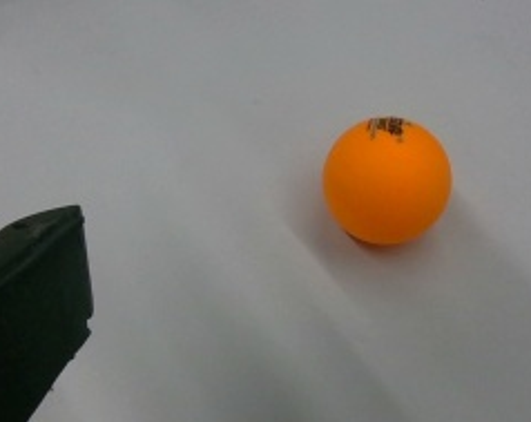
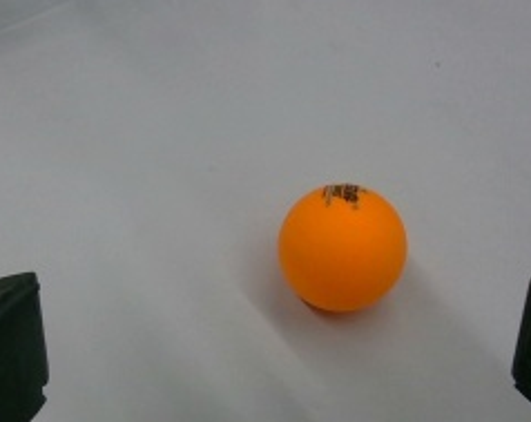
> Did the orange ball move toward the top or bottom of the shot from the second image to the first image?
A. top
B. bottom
A
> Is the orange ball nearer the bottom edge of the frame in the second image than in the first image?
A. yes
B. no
A
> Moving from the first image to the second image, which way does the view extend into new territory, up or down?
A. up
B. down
A
